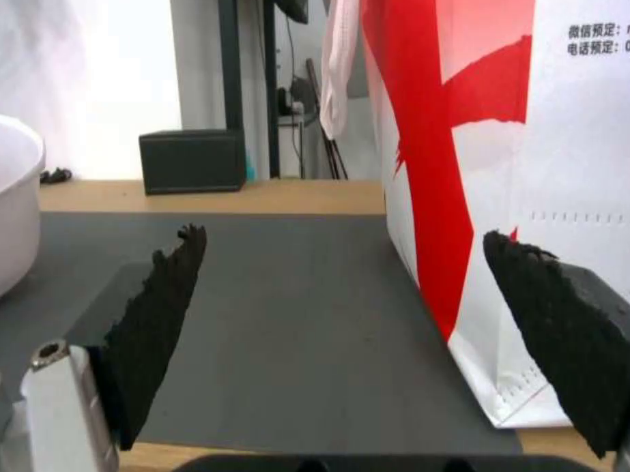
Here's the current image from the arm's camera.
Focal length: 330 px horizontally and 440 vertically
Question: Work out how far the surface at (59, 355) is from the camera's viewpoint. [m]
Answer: 0.071 meters

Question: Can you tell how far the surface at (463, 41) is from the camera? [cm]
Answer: 18.5 centimeters

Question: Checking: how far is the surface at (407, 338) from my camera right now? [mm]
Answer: 306 millimeters

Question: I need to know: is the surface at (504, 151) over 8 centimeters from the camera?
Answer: Yes

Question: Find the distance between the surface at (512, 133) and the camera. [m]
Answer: 0.177 meters

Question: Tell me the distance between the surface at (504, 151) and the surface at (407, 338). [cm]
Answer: 16.5 centimeters

